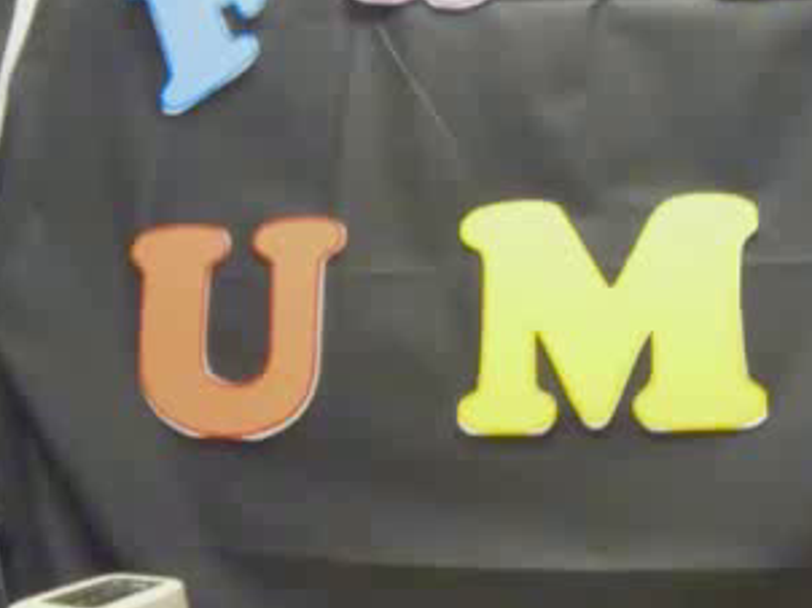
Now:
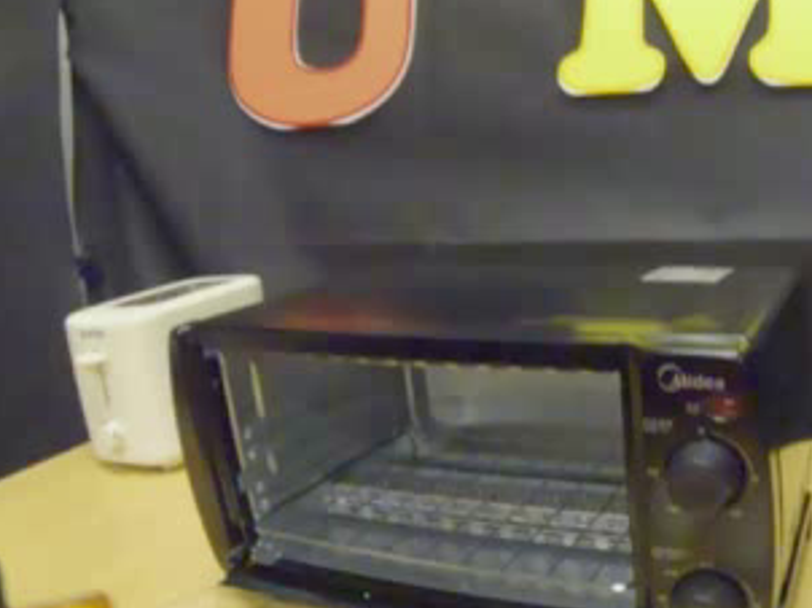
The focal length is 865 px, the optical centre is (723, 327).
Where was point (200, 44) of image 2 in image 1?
[111, 335]
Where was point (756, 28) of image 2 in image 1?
[640, 376]
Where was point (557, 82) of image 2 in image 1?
[456, 420]
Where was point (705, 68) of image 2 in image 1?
[593, 414]
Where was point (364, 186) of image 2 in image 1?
[274, 500]
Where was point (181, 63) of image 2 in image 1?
[92, 350]
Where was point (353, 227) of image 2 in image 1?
[265, 536]
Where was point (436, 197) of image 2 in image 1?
[344, 514]
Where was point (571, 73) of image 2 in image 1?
[469, 414]
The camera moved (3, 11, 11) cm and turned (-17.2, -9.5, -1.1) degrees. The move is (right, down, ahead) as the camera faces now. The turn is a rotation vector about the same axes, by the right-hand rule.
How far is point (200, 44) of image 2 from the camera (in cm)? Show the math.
In image 1: (111, 335)
Lens distortion: too large to triangulate
Depth by eye ~ 90.2 cm
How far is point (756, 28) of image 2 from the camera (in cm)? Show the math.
In image 1: (640, 376)
Lens distortion: too large to triangulate
Depth by eye ~ 85.3 cm
